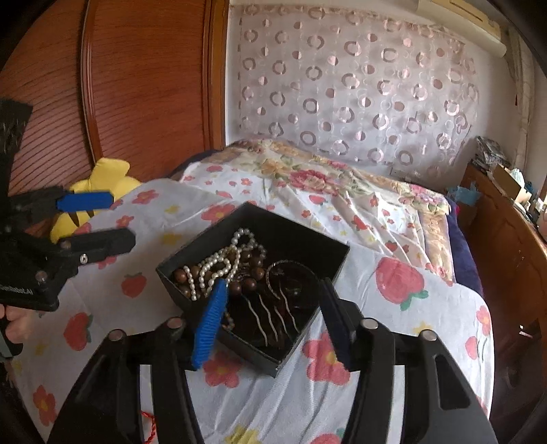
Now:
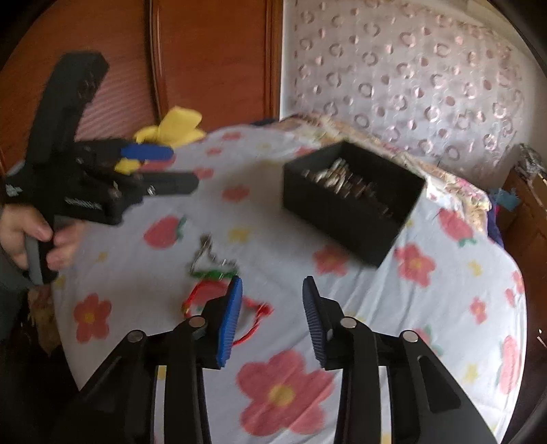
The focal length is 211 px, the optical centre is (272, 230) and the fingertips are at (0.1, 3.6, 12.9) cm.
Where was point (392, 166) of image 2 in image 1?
[311, 231]
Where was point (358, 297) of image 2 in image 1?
[252, 408]
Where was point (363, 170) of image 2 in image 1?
[277, 233]
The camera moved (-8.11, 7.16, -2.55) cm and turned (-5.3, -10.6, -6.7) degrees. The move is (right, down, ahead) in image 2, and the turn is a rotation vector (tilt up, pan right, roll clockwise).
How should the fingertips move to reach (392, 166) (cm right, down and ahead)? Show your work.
In image 1: (311, 231)
Lens distortion: too large to triangulate
Depth by eye ≈ 22.6 cm
Right of the camera ≈ 15.2 cm
Down from the camera ≈ -8.1 cm
From the fingertips = (right, down, depth) - fingertips = (15.2, -8.1, 22.6) - (0.1, 3.6, 12.9) = (15.1, -11.7, 9.7) cm
If I closed now, would that point be between the fingertips? no
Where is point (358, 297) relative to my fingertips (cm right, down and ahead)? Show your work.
In image 1: (252, 408)
Lens distortion: too large to triangulate
Depth by eye ≈ 16.2 cm
Right of the camera ≈ 7.3 cm
Down from the camera ≈ 5.7 cm
From the fingertips = (right, down, depth) - fingertips = (7.3, 5.7, 16.2) - (0.1, 3.6, 12.9) = (7.2, 2.1, 3.3) cm
If I closed now, would that point be between the fingertips? no
